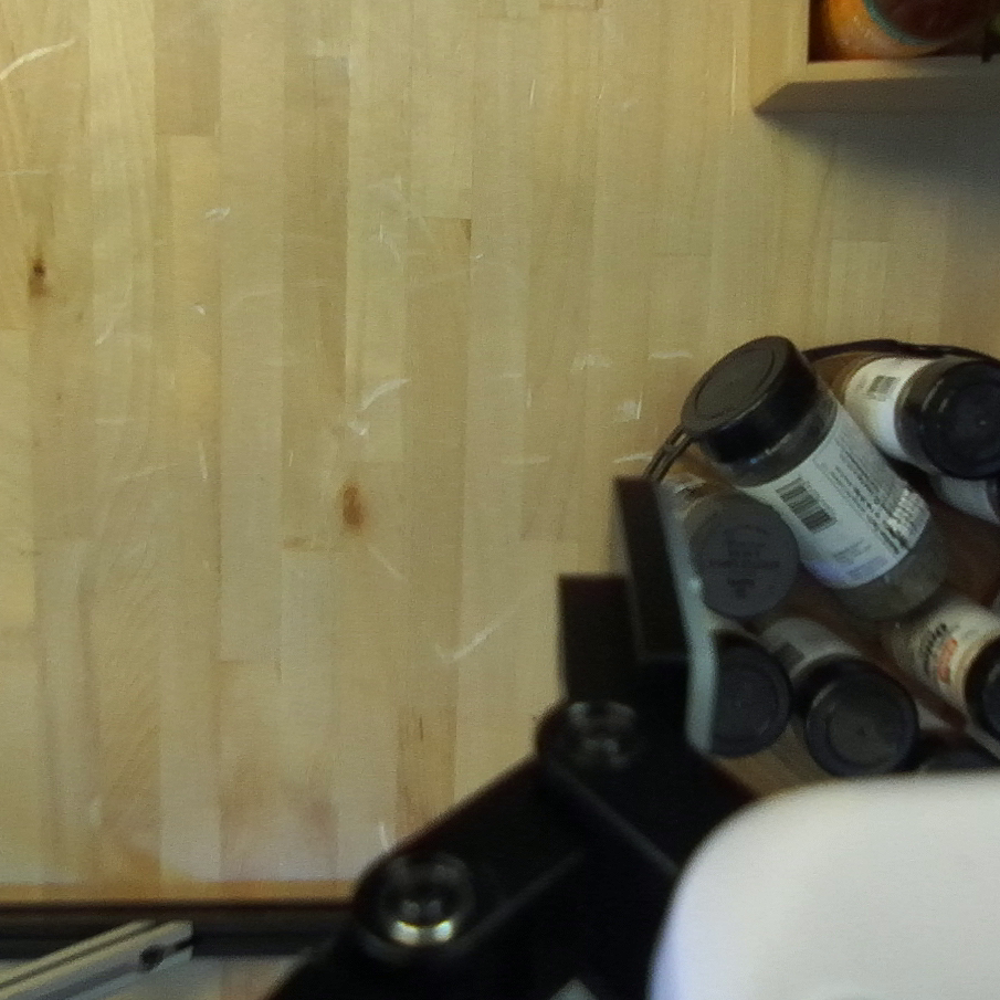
1. open gripper how much for the grey-lidded jar at [767, 424]? Answer in mm.
46 mm
2. I'd like the real length of the grey-lidded jar at [767, 424], please. Answer in mm.
132 mm
3. Range to the grey-lidded jar at [767, 424]? Answer in mm.
448 mm
